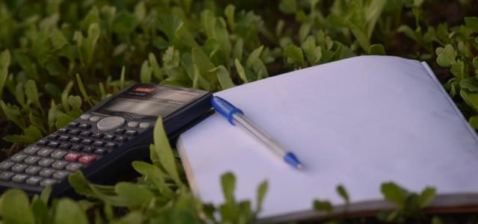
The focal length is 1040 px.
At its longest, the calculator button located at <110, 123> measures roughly 2.5 cm.
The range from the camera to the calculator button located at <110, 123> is 90.7 cm.
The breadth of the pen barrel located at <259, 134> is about 0.8 cm.
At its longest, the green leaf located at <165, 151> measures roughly 5.3 cm.
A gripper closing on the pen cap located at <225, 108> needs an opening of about 1.2 cm.
